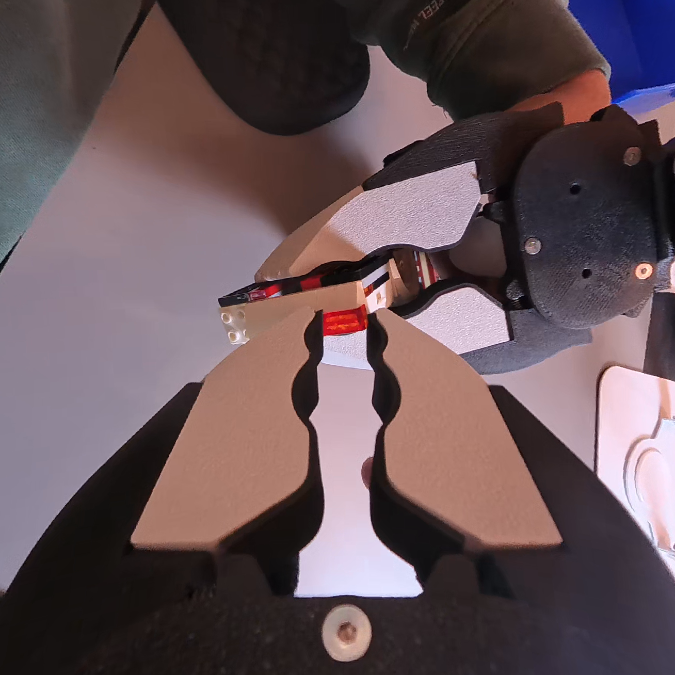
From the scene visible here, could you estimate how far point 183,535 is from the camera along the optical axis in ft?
0.211

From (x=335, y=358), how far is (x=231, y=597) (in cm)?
11.6

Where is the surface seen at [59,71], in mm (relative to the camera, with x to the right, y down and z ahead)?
(-131, -126, 202)

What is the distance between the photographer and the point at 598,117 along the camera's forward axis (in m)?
0.145

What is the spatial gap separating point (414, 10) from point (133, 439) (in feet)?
0.767

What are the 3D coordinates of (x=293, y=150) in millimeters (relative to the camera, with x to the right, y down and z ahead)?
(-30, -132, 297)

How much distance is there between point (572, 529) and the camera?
64 mm

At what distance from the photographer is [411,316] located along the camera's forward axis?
160 mm

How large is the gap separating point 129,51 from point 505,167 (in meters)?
0.242

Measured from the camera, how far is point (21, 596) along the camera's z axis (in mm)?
57

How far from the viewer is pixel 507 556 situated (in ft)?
0.200

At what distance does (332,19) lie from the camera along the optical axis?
29.1 cm

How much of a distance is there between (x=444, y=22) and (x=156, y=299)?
0.210m

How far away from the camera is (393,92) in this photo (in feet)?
1.116

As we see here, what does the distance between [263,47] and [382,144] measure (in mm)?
108

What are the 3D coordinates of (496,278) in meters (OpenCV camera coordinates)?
(0.066, -0.024, 0.171)

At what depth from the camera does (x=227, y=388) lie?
9.4 centimetres

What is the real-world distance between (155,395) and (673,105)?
2.359 ft
